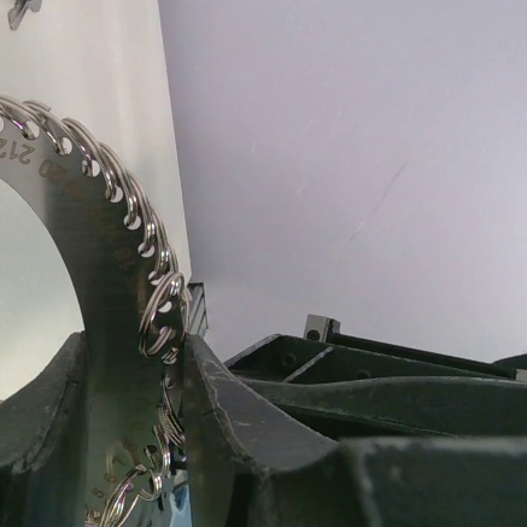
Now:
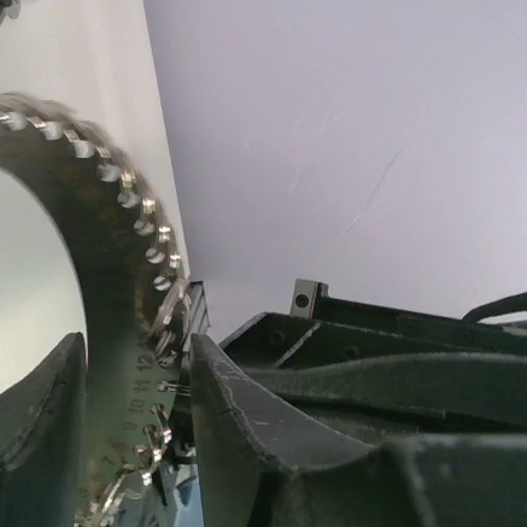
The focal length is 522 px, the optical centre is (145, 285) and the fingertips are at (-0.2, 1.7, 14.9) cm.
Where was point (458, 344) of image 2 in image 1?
[472, 370]
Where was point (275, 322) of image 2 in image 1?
[288, 345]
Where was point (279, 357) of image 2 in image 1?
[289, 374]
